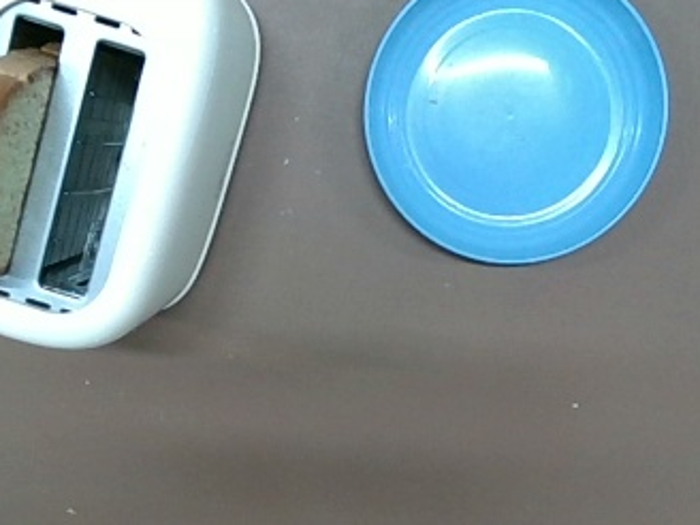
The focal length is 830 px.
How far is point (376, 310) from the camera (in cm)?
58.8
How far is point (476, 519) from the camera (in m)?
0.613
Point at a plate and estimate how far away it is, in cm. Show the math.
Position in the image: (517, 80)
Opposite edges: (366, 109), (666, 109)
Size in the image = 666 - 366 = 300 px
True size ~ 19.7 cm
Depth = focal length * true size / size in the image = 830 * 19.7 / 300 = 54.5 cm
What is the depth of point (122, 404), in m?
0.602
